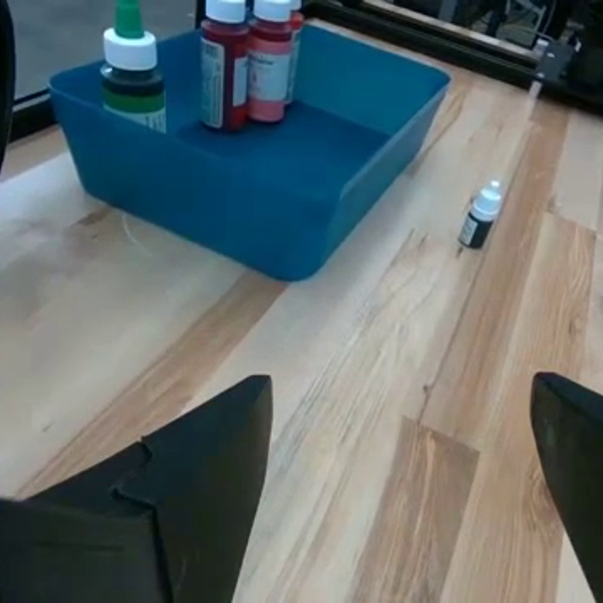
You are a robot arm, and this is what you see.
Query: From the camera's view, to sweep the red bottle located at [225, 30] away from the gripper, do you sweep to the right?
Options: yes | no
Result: no
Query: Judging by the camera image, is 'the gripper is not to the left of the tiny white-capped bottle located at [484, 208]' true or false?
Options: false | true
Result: false
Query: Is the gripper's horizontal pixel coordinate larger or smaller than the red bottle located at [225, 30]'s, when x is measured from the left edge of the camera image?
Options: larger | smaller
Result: larger
